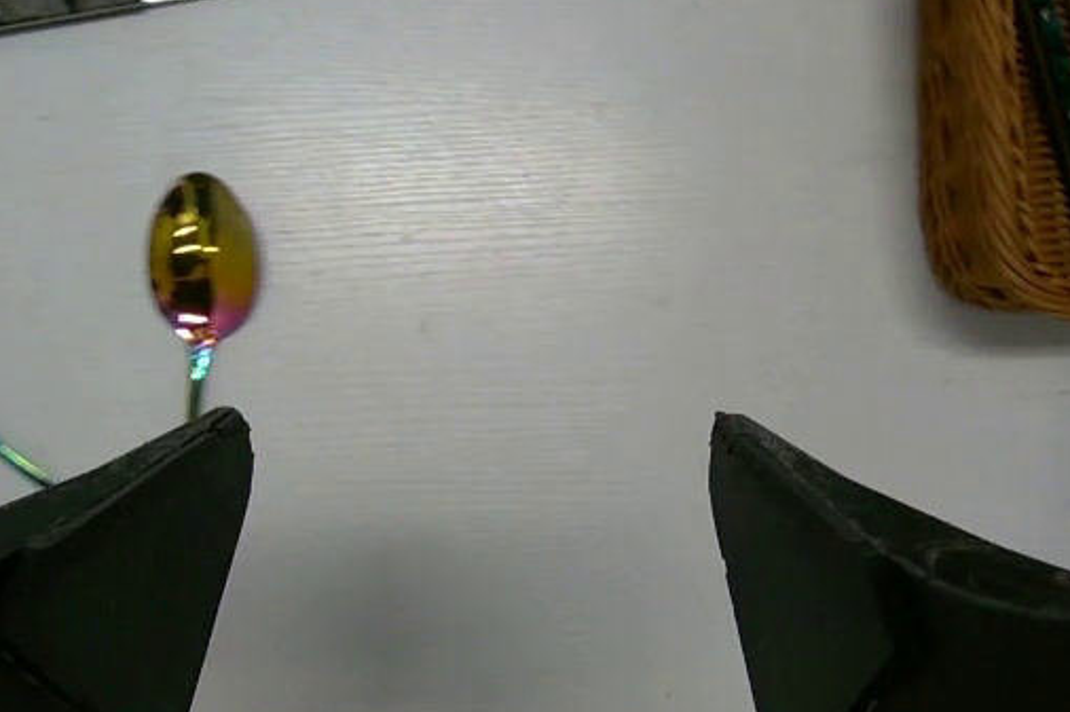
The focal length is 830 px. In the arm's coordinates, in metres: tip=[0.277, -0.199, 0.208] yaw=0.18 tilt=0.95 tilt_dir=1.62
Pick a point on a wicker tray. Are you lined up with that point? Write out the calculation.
Wicker tray: pixel (1003, 244)
Where the gripper would land if lowered vertically: (413, 401)
Offset right in the image ≈ 0.223 m
Offset up in the image ≈ 0.061 m
Image right, in the arm's axes = (cos(yaw), sin(yaw)) = (cos(0.18), sin(0.18)) = (0.984, 0.179)
Image up, in the arm's axes = (-sin(yaw), cos(yaw)) = (-0.179, 0.984)
Move = offset right × image right + offset up × image up = 0.223 × (0.984, 0.179) + 0.061 × (-0.179, 0.984) = (0.209, 0.100) m
Target = tip + move = (0.277, -0.199) + (0.209, 0.100) = (0.486, -0.099) m
Length of the move = √(0.209² + 0.100²) = 0.232 m
Lined up (within 0.02 m)? 0.232 ≥ 0.02, so no
